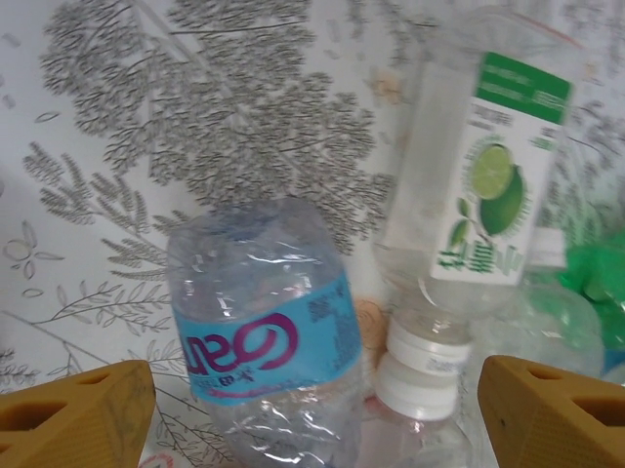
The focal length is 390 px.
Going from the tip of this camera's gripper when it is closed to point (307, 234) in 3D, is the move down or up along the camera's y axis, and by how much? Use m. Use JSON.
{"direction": "up", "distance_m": 0.035}

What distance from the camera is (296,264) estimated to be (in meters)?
0.136

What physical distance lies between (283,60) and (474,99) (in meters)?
0.079

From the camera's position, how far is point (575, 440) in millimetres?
61

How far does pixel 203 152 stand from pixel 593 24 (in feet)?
0.744

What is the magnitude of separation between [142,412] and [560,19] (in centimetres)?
26.3

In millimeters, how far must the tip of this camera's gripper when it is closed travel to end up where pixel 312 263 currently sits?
51

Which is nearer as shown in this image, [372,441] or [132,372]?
[132,372]

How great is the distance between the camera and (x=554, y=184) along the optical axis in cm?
23.3

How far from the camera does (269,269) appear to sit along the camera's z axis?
133 millimetres

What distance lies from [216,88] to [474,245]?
12.7 centimetres

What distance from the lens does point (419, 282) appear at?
0.541ft

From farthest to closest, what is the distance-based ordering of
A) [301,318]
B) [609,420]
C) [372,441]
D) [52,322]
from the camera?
[372,441] > [52,322] > [301,318] > [609,420]

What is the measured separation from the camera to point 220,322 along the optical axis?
0.417ft

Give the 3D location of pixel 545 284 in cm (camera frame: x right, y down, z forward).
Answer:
(12.2, 2.6, 19.7)

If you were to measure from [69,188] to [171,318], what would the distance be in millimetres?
68

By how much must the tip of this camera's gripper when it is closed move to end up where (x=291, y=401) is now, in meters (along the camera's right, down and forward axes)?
(-0.008, 0.028, 0.051)

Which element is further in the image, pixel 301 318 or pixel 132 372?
pixel 301 318

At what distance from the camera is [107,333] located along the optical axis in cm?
16.3

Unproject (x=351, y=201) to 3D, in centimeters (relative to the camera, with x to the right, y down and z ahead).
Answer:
(2.1, -1.6, 18.8)

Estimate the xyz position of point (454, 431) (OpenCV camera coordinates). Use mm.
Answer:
(76, 103, 198)

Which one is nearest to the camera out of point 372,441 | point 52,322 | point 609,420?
point 609,420

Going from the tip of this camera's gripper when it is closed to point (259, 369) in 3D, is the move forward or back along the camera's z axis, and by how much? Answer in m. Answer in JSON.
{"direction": "forward", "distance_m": 0.041}

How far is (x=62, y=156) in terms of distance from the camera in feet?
0.466

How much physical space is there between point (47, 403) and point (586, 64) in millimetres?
287

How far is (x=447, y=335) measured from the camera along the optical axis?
178 millimetres
